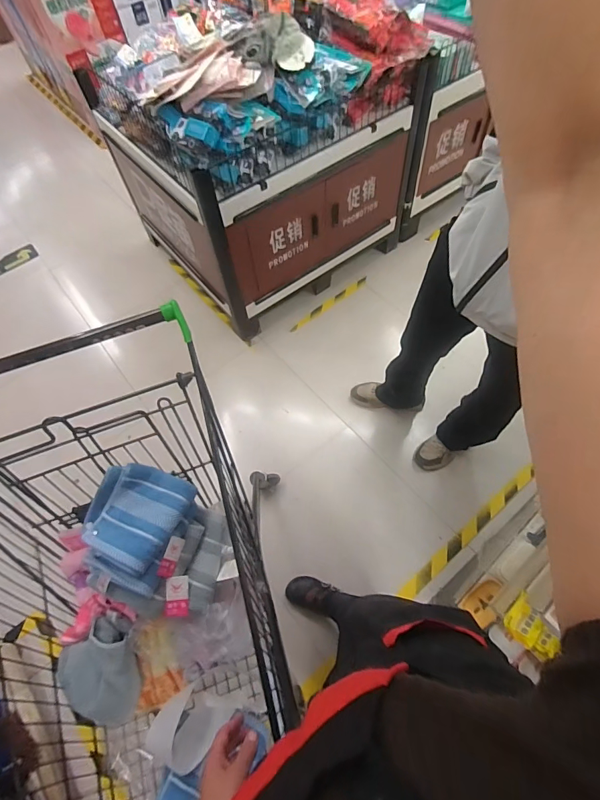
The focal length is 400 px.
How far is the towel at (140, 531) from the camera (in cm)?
77.6
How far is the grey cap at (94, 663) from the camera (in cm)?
77.0
